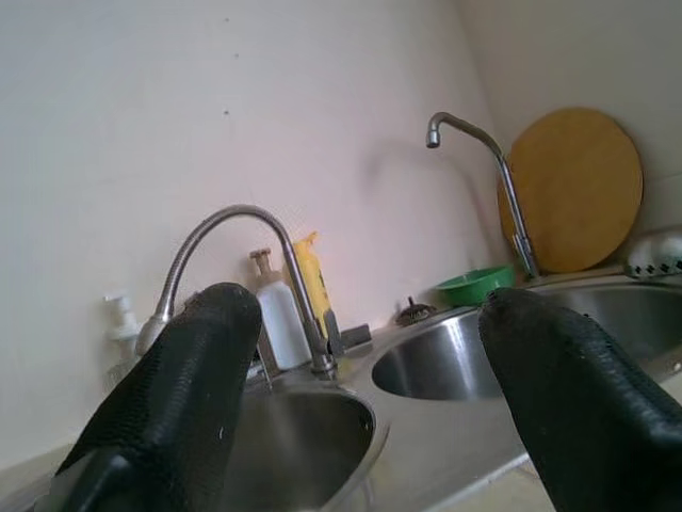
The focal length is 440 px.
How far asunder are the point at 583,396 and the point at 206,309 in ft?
0.21

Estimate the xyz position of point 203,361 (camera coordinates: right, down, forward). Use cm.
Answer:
(-2.2, 1.7, 6.9)

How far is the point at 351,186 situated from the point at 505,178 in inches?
11.22

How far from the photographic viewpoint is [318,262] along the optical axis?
721 mm

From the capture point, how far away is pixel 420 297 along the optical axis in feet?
2.70

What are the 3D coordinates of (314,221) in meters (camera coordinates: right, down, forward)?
(-0.052, -0.058, 0.760)

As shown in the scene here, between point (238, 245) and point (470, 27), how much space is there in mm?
667

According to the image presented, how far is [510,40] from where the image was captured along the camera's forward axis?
837 millimetres

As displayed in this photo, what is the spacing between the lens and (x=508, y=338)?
92 millimetres

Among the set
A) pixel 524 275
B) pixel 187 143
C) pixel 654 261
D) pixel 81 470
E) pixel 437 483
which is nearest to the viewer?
pixel 81 470

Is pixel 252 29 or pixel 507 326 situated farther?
pixel 252 29

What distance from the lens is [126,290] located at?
0.65 meters

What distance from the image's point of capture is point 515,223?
815 mm

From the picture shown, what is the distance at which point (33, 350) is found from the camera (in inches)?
23.85

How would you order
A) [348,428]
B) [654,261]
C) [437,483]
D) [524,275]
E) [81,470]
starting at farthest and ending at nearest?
[524,275] > [654,261] > [348,428] > [437,483] > [81,470]

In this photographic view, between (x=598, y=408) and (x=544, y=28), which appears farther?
(x=544, y=28)

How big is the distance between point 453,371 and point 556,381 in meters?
0.64

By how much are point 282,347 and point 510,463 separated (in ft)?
1.41

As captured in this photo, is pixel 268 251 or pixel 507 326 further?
pixel 268 251

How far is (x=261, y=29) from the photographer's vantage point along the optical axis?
2.626 feet

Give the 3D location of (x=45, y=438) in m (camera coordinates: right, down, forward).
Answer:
(-0.416, 0.256, 0.604)

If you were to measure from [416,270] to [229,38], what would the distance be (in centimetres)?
54.1

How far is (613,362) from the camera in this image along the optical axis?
66 mm
